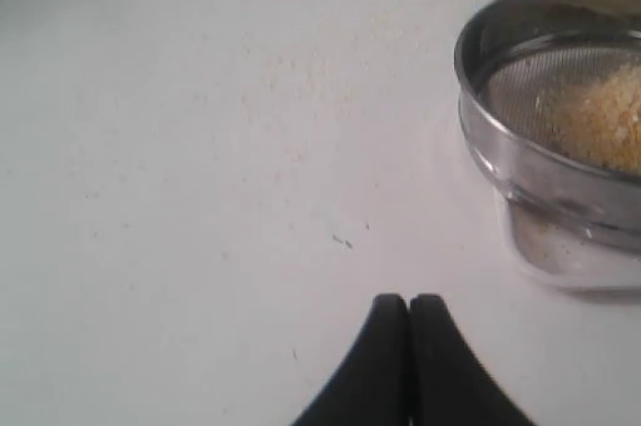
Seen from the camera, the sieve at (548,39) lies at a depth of 43.4cm.
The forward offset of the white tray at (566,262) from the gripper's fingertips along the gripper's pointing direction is 17.9cm.
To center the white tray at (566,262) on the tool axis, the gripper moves 8.4cm to the right and 8.1cm down.
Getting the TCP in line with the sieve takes 10.4cm to the right and 0.9cm up.
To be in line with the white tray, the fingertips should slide 8.4cm to the right.
